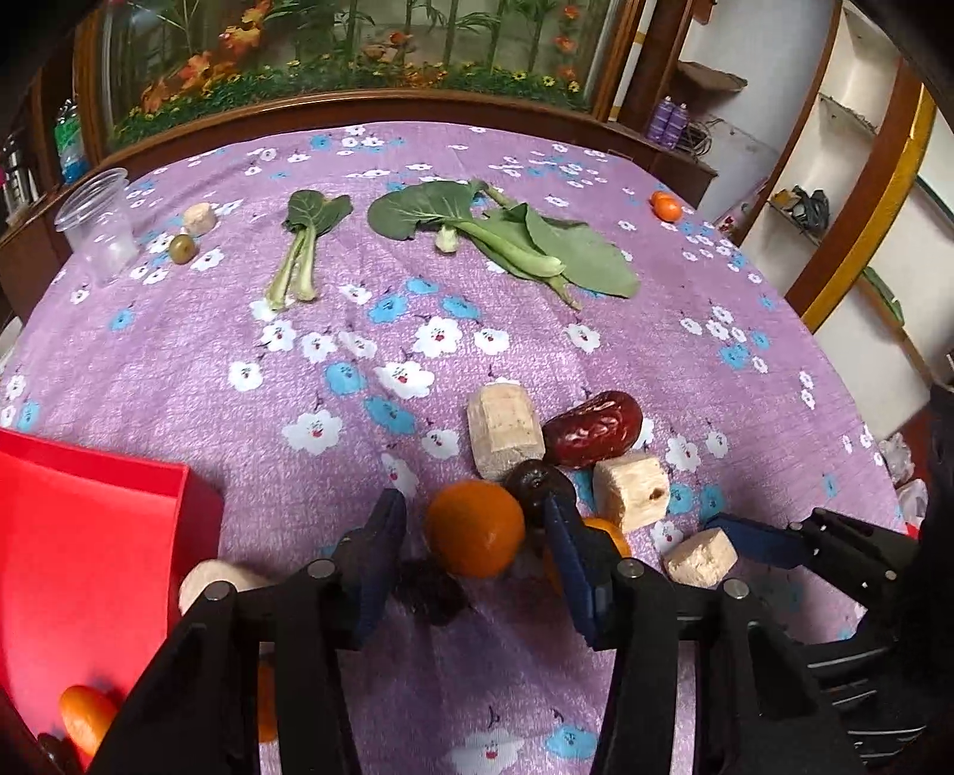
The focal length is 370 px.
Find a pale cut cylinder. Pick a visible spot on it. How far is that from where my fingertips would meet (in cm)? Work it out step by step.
Where the fingertips would meet: pixel (475, 497), depth ≈ 13.1 cm
Pale cut cylinder: pixel (501, 415), depth ≈ 13.9 cm
Ahead = object depth − fingertip depth = 13.9 − 13.1 = 0.8 cm
Right of the fingertips ≈ 1.0 cm
Down from the fingertips ≈ -2.9 cm
Total distance = √(ahead² + right² + down²) = √(0.8² + 1.0² + (-2.9)²) = 3.2 cm
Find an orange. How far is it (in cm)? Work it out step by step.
Pixel: (475, 520)
Edge pixels: (424, 528), (524, 528)
Size in pixels = 524 − 424 = 100 px
Physical size ≈ 3.3 cm
Distance from the camera = focal length × physical size ÷ size in pixels = 370 × 3.3 ÷ 100 = 12.2 cm
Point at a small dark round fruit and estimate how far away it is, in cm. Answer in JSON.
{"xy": [183, 248], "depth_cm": 18.9}
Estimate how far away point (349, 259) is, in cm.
21.8
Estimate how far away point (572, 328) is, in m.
0.21
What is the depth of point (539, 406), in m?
0.17
